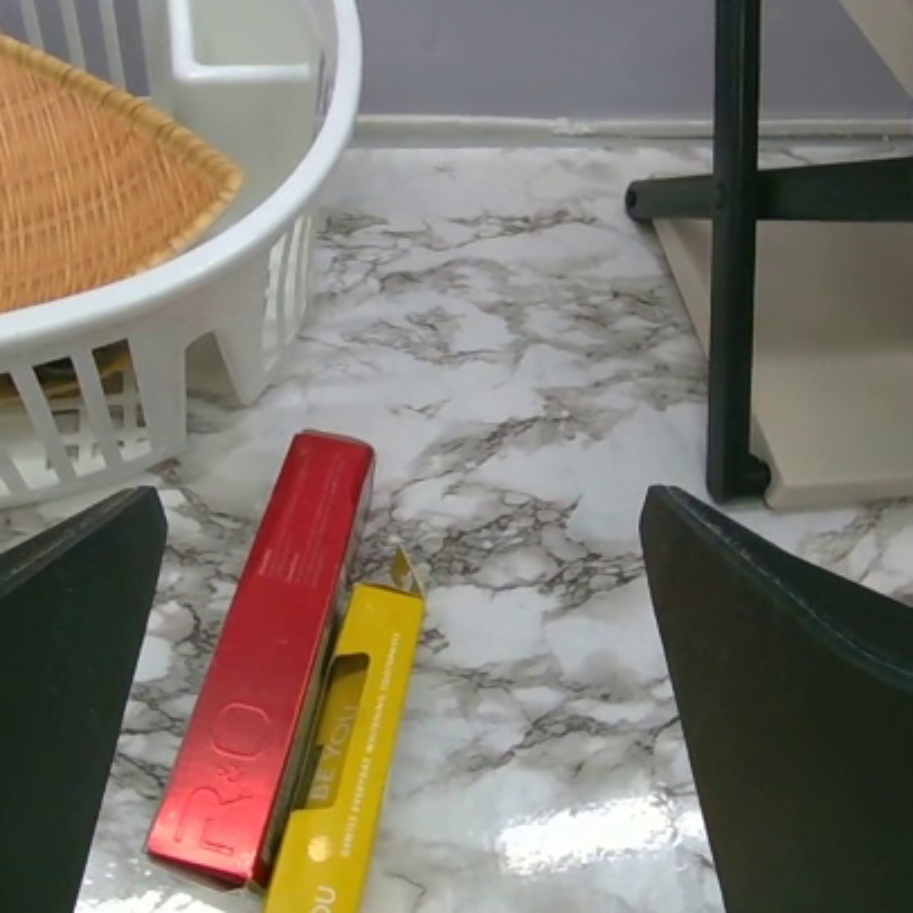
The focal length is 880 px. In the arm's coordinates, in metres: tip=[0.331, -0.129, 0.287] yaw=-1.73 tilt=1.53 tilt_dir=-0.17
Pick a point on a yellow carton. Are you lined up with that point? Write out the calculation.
Yellow carton: at (322, 864)
Going straight down, the gripper lands at: (342, 815)
Gap right in the picture ≈ -0.006 m
Gap up in the picture ≈ -0.017 m
Picture right, in the arm's axes = (cos(yaw), sin(yaw)) = (cos(-1.73), sin(-1.73)) = (-0.159, -0.987)
Picture up, in the arm's axes = (-sin(yaw), cos(yaw)) = (0.987, -0.159)
Move = gap right × picture right + gap up × picture up = -0.006 × (-0.159, -0.987) + (-0.017) × (0.987, -0.159) = (-0.016, 0.009) m
Target = tip + move = (0.331, -0.129) + (-0.016, 0.009) = (0.315, -0.120) m
Distance to move = √((-0.016)² + 0.009²) = 0.018 m
Lined up (within 0.02 m)? 0.018 < 0.02, so yes
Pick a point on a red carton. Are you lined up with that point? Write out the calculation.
Red carton: at (228, 797)
Going straight down, the gripper lands at: (342, 815)
Gap right in the picture ≈ -0.043 m
Gap up in the picture ≈ 0.003 m
Picture right, in the arm's axes = (cos(yaw), sin(yaw)) = (cos(-1.73), sin(-1.73)) = (-0.159, -0.987)
Picture up, in the arm's axes = (-sin(yaw), cos(yaw)) = (0.987, -0.159)
Move = gap right × picture right + gap up × picture up = -0.043 × (-0.159, -0.987) + 0.003 × (0.987, -0.159) = (0.010, 0.042) m
Target = tip + move = (0.331, -0.129) + (0.010, 0.042) = (0.341, -0.087) m
Distance to move = √(0.010² + 0.042²) = 0.043 m
Lined up (within 0.02 m)? 0.043 ≥ 0.02, so no
